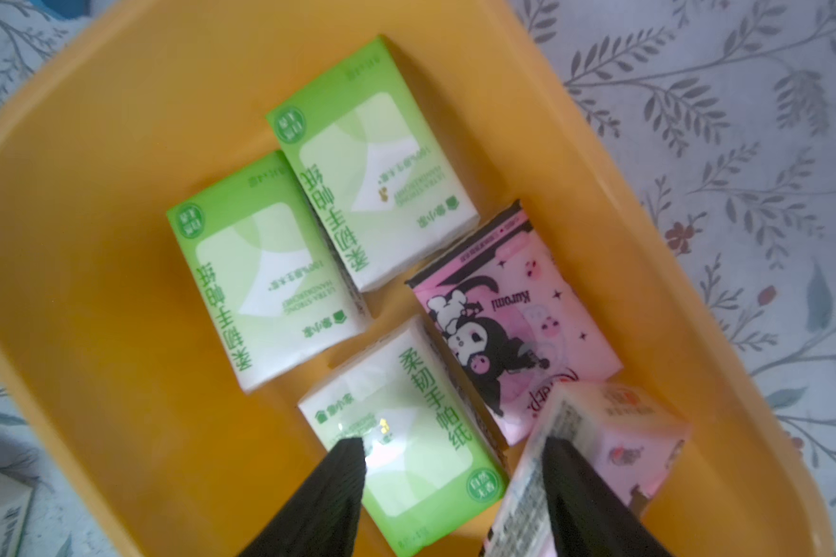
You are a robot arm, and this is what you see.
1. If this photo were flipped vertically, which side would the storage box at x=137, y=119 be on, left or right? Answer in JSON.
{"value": "left"}
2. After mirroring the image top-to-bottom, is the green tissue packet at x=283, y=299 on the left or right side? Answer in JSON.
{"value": "left"}
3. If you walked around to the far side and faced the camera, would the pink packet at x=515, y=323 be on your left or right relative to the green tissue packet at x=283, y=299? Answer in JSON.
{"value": "left"}
